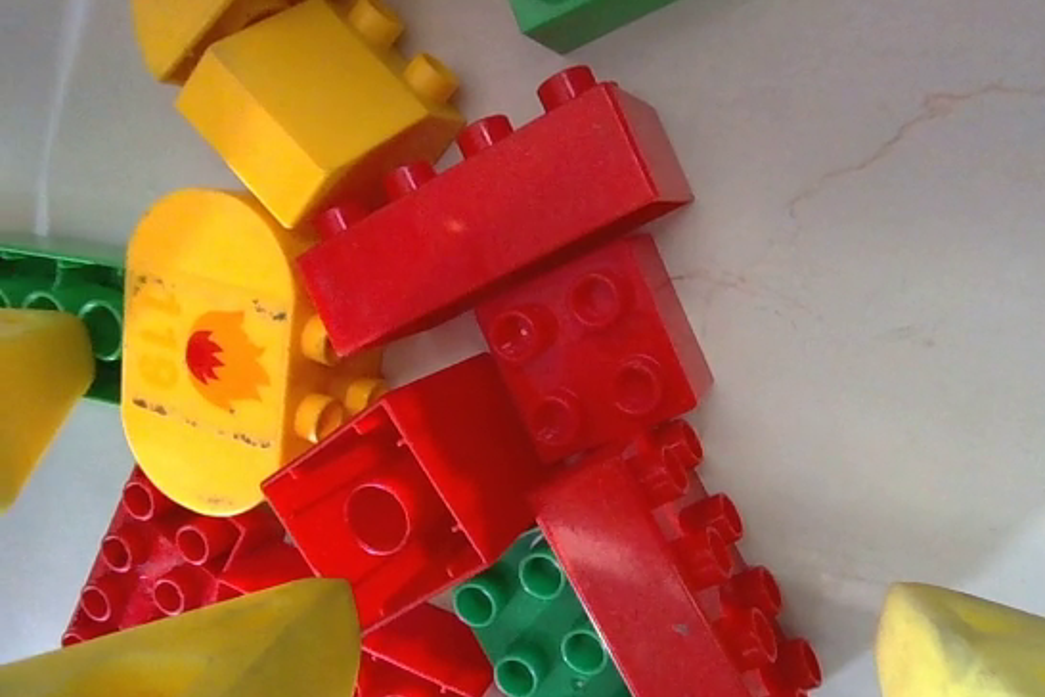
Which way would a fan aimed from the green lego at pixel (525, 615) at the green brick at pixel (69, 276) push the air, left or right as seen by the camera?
Left.
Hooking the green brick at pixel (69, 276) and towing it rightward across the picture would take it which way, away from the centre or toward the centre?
Toward the centre.
